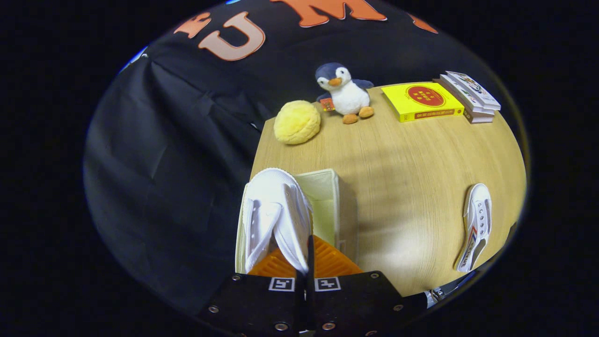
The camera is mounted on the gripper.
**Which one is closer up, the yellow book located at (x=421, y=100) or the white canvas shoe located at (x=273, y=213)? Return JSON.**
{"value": "white canvas shoe"}

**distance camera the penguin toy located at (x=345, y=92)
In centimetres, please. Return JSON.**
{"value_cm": 38.1}

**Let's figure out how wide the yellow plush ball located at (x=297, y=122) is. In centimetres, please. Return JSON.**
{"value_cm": 14.8}

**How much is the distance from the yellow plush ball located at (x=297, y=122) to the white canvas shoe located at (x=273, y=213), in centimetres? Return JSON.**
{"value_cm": 37.7}

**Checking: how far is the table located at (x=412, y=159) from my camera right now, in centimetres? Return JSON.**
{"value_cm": 31.9}

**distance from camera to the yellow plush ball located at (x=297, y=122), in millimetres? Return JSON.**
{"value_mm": 433}

